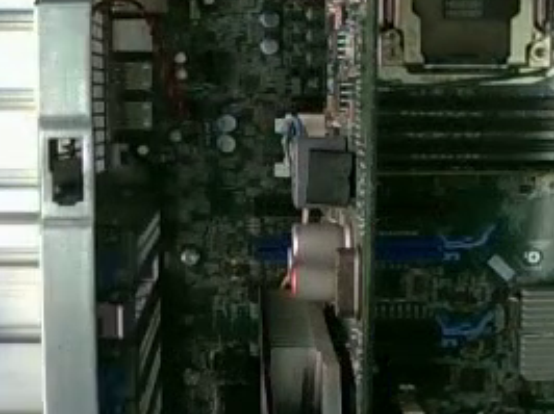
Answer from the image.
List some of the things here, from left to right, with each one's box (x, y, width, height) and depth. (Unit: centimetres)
- blue plastic part: [254, 227, 244, 39]; 39.3 cm
- blue plastic part: [435, 308, 63, 42]; 38.4 cm

